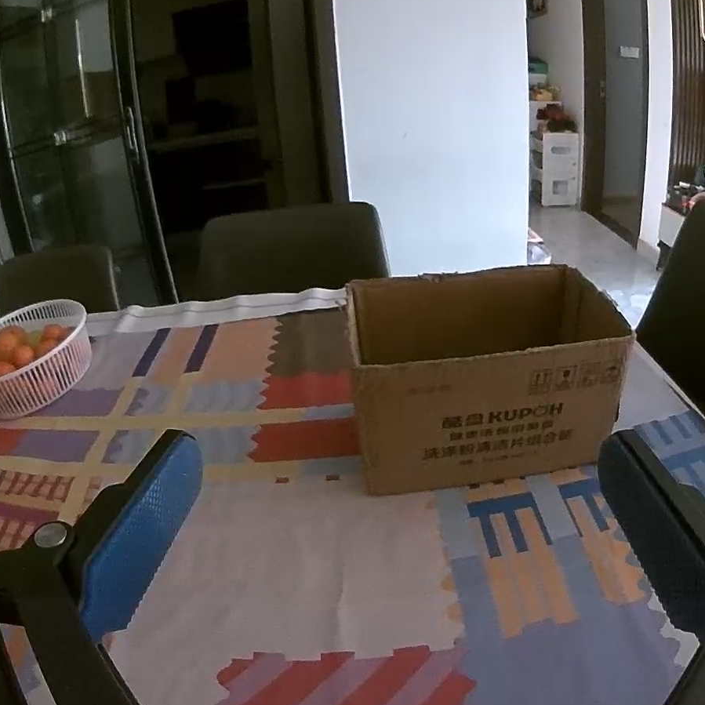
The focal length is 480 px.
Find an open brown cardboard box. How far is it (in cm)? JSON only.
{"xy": [488, 391], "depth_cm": 36.2}
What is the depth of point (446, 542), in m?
0.36
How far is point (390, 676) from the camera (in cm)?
25.6
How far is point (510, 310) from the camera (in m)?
0.50
